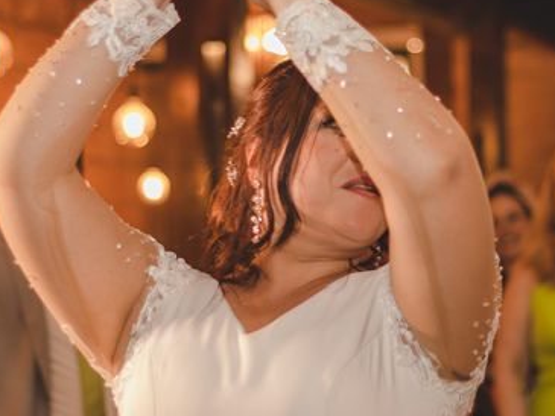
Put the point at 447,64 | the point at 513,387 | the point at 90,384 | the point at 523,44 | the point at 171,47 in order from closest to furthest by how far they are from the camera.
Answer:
the point at 90,384 < the point at 513,387 < the point at 171,47 < the point at 447,64 < the point at 523,44

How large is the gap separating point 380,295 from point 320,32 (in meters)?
0.34

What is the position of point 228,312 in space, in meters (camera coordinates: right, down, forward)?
(-0.06, 0.12, 2.02)

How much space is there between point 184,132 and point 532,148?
16.7 ft

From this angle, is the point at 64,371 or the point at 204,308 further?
the point at 64,371

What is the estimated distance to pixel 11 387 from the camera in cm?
442

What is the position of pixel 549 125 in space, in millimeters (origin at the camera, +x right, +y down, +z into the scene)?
(2049, -623, 12809)

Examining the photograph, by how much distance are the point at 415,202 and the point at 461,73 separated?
8725 millimetres

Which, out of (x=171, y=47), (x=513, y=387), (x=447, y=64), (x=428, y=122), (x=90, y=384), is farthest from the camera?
(x=447, y=64)

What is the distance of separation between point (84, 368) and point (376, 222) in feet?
8.21

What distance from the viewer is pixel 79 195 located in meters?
1.99

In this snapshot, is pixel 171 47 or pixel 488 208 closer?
pixel 488 208

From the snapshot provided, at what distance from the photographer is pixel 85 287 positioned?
78.6 inches

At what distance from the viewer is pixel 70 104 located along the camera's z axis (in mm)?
1905

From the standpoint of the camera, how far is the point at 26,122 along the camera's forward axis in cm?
192

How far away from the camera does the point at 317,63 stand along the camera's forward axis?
70.8 inches

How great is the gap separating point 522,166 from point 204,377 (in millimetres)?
10964

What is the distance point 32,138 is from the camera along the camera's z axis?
1924mm

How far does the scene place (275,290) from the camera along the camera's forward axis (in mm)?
2054

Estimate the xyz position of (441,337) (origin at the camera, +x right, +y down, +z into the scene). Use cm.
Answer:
(18, 14, 189)

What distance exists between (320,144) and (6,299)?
2.60m

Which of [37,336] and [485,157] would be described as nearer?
[37,336]

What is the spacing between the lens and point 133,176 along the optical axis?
384 inches
